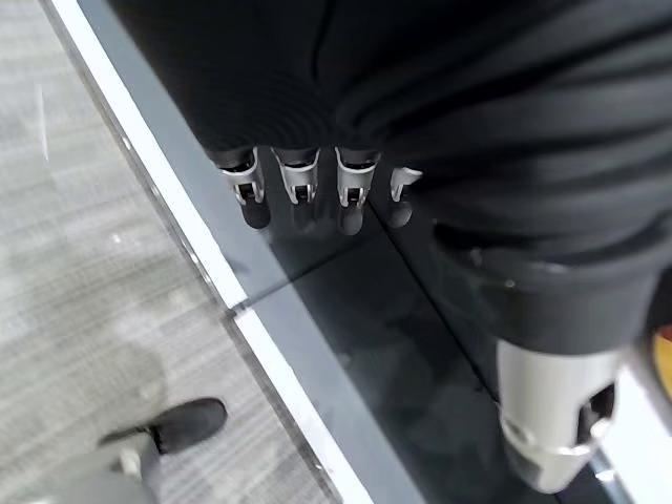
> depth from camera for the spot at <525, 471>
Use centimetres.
7.5
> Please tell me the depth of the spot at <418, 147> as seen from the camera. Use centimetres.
6.3
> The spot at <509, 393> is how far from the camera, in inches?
2.7
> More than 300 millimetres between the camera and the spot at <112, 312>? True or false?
true
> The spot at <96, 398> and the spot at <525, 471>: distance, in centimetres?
62.8
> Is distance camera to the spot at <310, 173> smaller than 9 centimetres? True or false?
false
